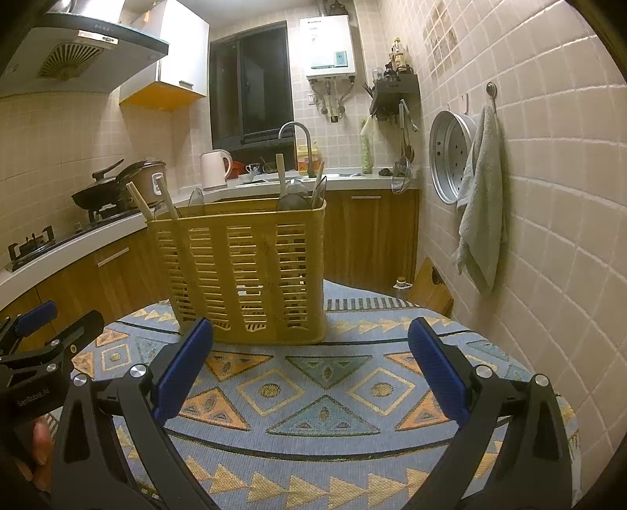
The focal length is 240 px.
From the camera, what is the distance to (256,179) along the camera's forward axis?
1.602 meters

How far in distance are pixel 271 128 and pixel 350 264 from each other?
46.24 inches

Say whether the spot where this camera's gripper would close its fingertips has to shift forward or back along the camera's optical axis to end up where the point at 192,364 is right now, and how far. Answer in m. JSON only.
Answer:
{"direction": "back", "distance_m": 0.049}

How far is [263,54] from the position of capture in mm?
1392

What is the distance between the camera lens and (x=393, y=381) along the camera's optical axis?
194 mm

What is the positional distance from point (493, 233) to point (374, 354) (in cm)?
37.0

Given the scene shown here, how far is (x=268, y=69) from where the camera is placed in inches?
56.77

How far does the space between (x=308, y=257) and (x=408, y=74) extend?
106.6 centimetres

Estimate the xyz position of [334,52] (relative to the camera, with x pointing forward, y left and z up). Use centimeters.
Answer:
(118.6, -14.8, 135.6)

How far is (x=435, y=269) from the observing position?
87.0cm

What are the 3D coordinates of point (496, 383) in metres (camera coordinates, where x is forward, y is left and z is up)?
(0.051, -0.057, -0.040)

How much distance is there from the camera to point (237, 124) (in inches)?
64.95

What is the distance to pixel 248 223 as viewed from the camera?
200 millimetres

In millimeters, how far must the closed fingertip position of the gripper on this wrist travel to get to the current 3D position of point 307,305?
108

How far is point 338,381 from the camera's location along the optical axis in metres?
0.200

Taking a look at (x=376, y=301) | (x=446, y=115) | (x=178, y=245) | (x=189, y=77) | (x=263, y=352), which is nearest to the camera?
(x=178, y=245)

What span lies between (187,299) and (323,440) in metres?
0.197

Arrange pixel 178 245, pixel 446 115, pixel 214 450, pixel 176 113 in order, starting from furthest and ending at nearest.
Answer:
pixel 176 113, pixel 446 115, pixel 178 245, pixel 214 450

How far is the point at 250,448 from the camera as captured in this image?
135 mm

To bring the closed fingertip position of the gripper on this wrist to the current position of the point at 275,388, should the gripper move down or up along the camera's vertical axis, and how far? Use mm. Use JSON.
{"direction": "down", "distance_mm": 85}

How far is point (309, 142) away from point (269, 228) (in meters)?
1.411

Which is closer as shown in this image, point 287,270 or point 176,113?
point 287,270

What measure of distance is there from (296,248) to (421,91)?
1.012 metres

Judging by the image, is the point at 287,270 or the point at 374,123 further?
the point at 374,123

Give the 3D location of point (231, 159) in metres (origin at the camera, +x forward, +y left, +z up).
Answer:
(1.327, 0.496, 0.581)

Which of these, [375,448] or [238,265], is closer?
[375,448]

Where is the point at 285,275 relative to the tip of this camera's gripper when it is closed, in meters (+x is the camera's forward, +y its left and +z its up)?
(0.092, 0.026, 0.018)
